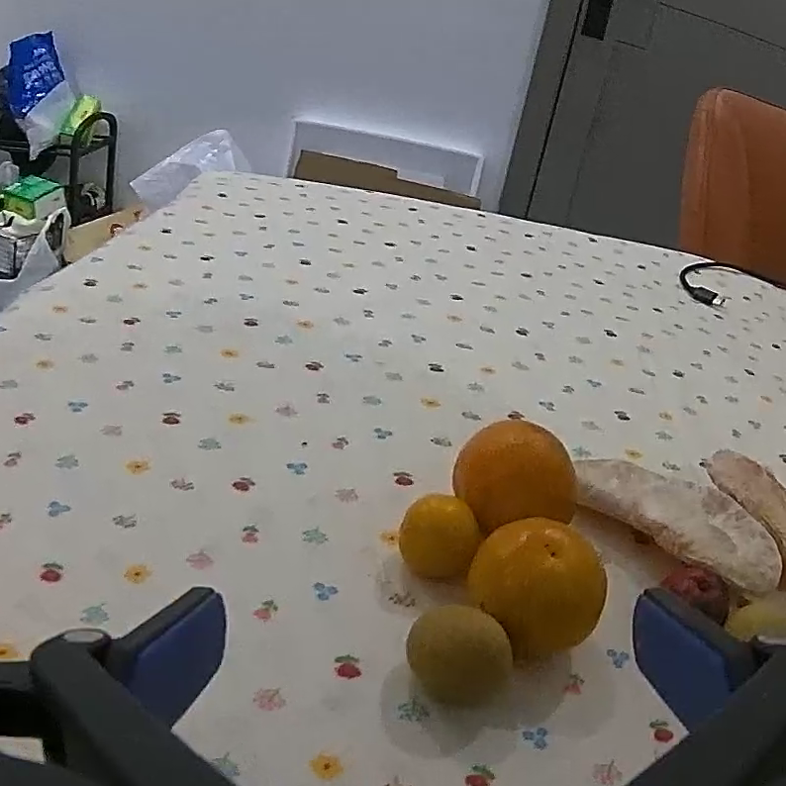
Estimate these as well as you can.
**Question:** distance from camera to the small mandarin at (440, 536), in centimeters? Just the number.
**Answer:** 22.0

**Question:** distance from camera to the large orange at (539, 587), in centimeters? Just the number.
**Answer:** 19.4

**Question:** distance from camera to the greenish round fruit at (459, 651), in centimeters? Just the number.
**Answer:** 18.2

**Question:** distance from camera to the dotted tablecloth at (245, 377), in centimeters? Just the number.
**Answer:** 30.5

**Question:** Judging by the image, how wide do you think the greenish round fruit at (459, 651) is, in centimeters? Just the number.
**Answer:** 2.8

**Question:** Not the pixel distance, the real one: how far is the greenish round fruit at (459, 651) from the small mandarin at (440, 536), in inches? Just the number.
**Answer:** 1.8

